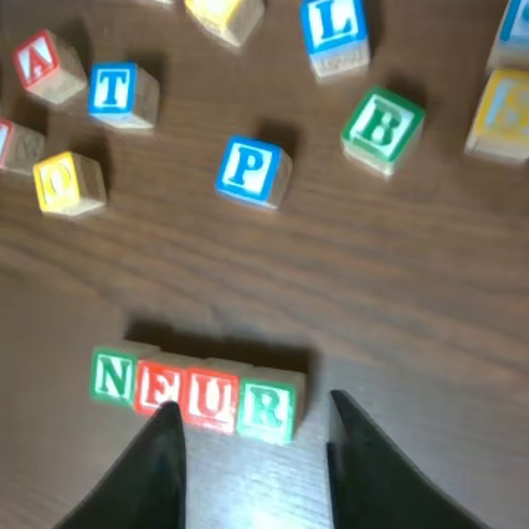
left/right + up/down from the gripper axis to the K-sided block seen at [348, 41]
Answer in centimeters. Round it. right by 5 cm, then up by 7 cm
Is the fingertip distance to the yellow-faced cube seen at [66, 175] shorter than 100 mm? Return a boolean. false
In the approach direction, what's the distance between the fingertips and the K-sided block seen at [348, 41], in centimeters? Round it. 19 cm
